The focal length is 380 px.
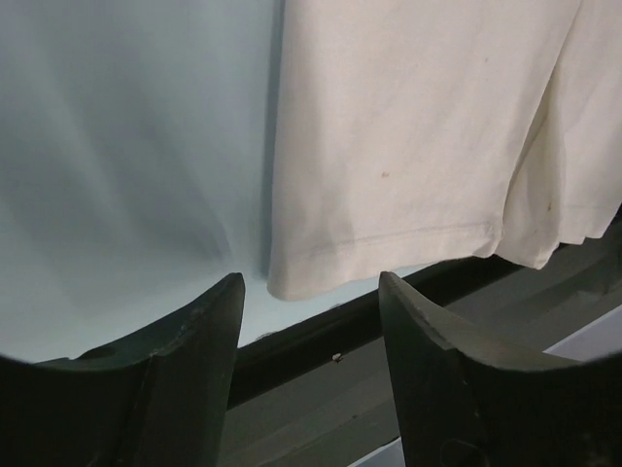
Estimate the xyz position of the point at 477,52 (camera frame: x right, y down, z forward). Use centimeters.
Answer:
(6.9, -7.5, 15.8)

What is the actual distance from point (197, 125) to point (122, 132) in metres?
0.023

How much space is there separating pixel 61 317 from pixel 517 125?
21.8 centimetres

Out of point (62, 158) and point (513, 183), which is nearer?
point (62, 158)

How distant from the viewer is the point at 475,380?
0.060 m

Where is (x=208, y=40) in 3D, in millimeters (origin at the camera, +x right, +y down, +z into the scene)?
(-32, -59, 116)

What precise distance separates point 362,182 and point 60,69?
112 mm

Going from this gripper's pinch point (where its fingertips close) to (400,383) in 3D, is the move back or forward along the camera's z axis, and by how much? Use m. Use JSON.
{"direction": "back", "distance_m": 0.037}

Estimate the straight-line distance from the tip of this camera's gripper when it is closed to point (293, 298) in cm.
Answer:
2.0

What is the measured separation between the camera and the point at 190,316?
97 millimetres

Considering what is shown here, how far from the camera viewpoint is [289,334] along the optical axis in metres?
0.193

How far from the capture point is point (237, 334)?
0.439 ft

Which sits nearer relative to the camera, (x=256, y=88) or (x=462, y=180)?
(x=256, y=88)

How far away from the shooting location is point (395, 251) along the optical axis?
189mm

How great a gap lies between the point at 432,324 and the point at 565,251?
0.235 metres

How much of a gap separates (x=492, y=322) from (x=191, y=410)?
9.56 inches

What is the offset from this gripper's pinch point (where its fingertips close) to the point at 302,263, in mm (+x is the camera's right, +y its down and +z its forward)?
(-3, -4, 19)

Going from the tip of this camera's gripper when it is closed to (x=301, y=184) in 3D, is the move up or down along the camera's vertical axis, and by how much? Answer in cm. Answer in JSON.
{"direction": "up", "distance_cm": 3.7}

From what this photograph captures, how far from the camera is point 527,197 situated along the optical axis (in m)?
0.208

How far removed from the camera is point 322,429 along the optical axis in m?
0.238

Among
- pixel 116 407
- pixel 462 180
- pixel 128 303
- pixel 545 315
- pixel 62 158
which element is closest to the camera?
pixel 116 407

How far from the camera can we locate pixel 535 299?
0.924 feet

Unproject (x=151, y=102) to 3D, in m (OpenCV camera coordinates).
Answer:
(-0.050, -0.040, 0.117)

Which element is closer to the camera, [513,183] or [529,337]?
[513,183]

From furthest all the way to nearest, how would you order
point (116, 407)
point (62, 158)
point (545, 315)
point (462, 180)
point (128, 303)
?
point (545, 315), point (462, 180), point (128, 303), point (62, 158), point (116, 407)

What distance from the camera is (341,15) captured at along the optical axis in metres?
0.127

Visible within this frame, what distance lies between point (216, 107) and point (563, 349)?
37.7 cm
